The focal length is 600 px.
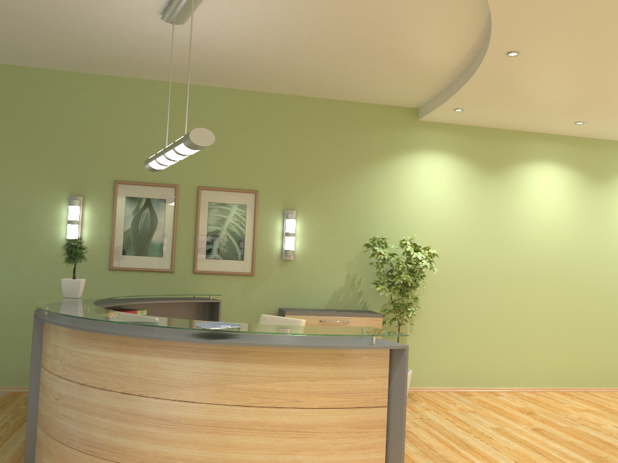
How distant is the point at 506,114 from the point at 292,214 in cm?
274

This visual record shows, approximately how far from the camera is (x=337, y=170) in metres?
7.17

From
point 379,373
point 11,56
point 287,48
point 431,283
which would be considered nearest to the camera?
point 379,373

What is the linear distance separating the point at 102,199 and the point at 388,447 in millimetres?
4546

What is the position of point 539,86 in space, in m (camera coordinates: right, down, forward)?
(2.27, -1.43, 5.84)

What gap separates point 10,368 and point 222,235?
2.64m

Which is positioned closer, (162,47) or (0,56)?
(162,47)

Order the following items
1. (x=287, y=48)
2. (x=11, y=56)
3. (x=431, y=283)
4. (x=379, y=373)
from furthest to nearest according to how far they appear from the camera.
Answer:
1. (x=431, y=283)
2. (x=11, y=56)
3. (x=287, y=48)
4. (x=379, y=373)

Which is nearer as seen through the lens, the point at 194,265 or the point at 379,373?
the point at 379,373

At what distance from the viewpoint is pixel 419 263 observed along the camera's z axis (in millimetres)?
6757

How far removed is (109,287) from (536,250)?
5.26 m

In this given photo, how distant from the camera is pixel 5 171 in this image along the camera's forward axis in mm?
6414

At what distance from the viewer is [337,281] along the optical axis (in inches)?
280

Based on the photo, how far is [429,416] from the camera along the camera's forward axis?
6.06 meters

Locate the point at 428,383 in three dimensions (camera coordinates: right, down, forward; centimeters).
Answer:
(147, 187, 729)

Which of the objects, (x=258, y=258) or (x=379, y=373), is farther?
(x=258, y=258)

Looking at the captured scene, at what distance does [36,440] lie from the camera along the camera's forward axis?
4.03 m

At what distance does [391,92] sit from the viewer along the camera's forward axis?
6780 mm

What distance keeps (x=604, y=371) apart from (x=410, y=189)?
3.57m

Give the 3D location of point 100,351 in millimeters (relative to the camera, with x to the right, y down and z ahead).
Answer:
(-1213, 699, 3466)

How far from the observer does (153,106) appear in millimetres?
6757

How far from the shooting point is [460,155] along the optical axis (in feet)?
24.6

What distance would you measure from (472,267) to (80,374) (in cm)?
521
